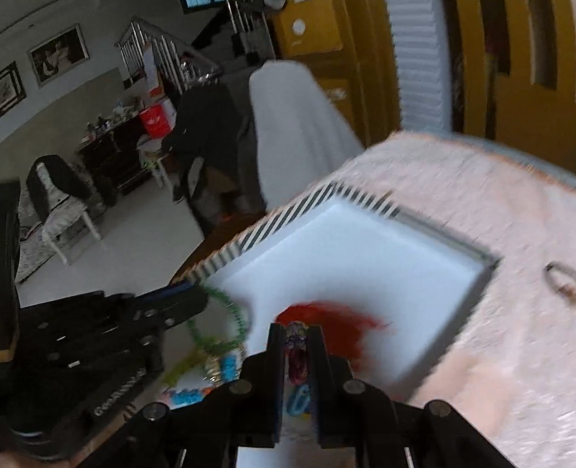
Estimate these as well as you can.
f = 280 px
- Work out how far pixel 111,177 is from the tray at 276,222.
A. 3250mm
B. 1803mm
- A.
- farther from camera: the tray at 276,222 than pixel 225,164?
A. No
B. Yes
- A.
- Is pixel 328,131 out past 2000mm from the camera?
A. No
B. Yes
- A.
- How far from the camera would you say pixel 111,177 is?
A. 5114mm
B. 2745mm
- B.
